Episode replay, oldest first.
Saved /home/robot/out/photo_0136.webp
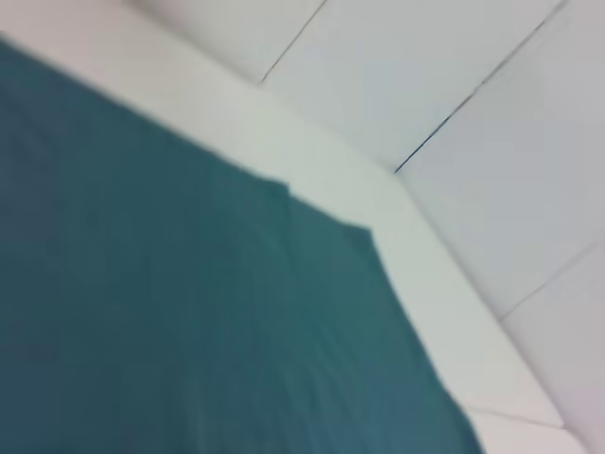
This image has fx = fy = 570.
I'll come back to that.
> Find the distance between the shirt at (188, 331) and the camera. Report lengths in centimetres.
39.6 centimeters
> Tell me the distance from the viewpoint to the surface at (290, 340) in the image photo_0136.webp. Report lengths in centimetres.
47.5 centimeters
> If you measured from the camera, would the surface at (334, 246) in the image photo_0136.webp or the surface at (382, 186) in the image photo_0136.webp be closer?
the surface at (334, 246) in the image photo_0136.webp
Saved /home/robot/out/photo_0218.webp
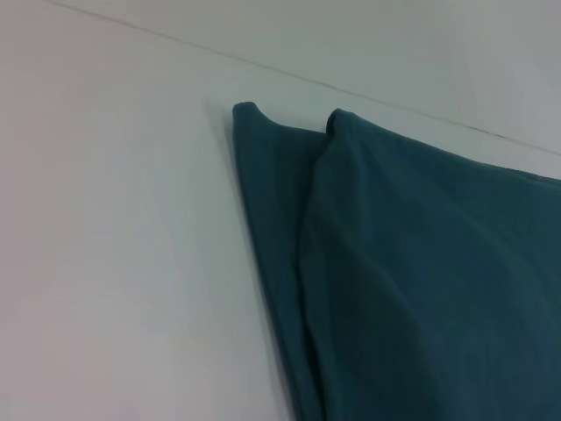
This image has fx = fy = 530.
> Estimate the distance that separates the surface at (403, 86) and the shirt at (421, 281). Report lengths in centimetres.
20.1 centimeters
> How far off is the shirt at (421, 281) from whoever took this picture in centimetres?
29.0 centimeters
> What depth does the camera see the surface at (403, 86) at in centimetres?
43.3 centimeters
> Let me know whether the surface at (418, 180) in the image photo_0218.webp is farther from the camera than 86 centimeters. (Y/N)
N
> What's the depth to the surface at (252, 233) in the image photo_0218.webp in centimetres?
26.2 centimeters
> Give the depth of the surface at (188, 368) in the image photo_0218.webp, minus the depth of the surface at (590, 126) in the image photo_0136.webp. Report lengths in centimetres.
-73.0 centimeters
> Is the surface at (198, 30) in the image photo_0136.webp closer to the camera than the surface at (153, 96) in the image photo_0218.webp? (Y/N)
N
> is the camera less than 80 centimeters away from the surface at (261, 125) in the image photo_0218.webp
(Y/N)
Y
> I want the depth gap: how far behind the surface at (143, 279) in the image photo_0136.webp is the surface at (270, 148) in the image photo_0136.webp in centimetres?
37.4 centimeters
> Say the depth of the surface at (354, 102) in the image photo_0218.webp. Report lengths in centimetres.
38.4 centimeters
